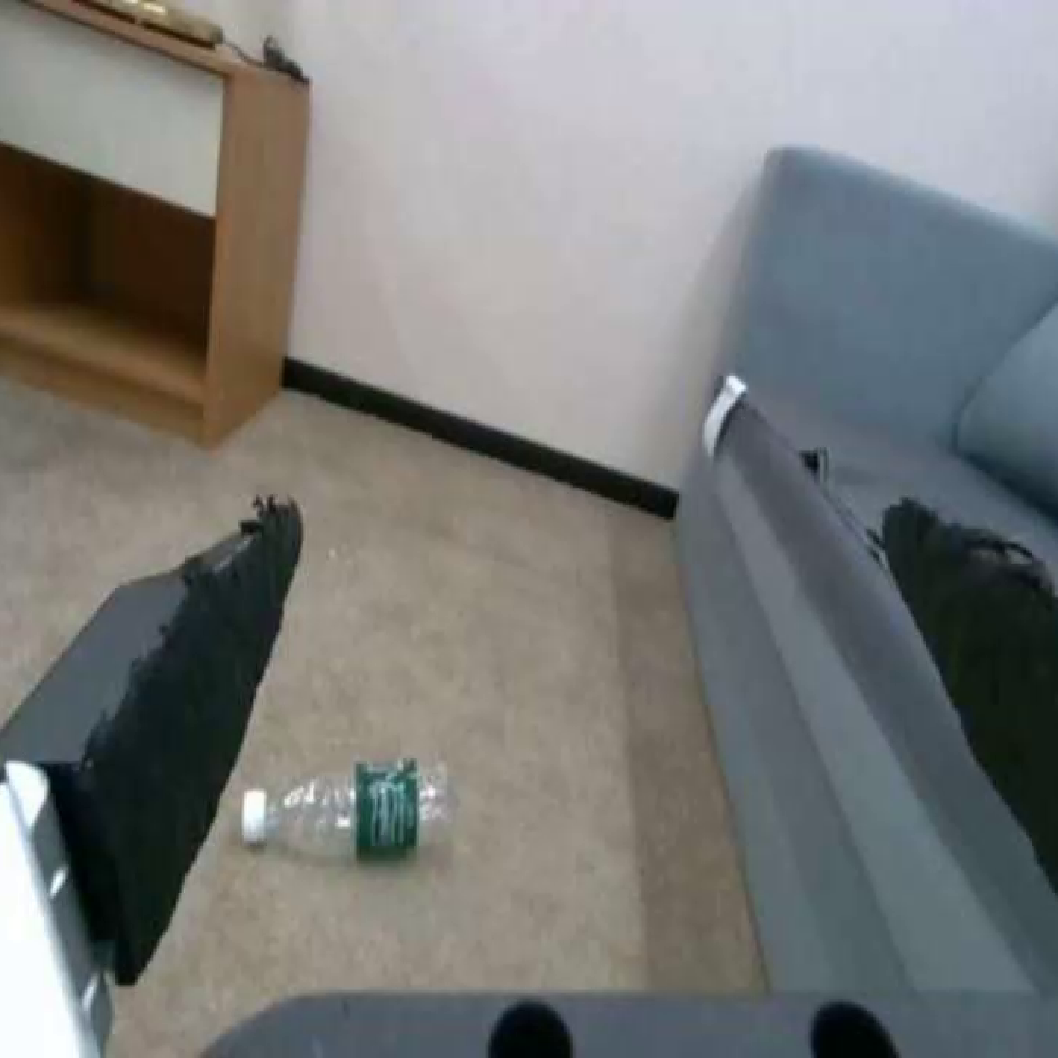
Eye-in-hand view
check: width of the green label < 2.8 centimetres? Yes or no? -> No
